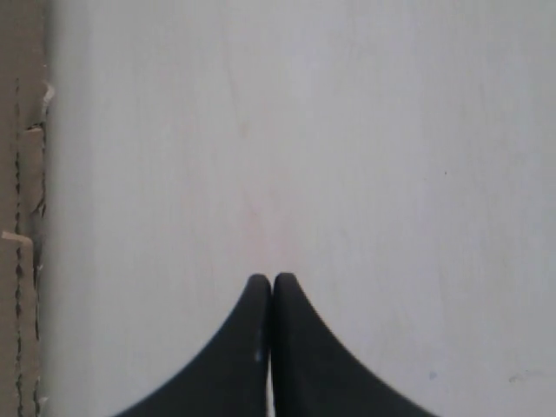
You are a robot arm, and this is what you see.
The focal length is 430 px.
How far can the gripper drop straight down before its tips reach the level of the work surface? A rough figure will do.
The drop is 131 mm.
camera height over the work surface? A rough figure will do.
The camera is at 253 mm.
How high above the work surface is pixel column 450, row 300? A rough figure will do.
It's 0 mm up.
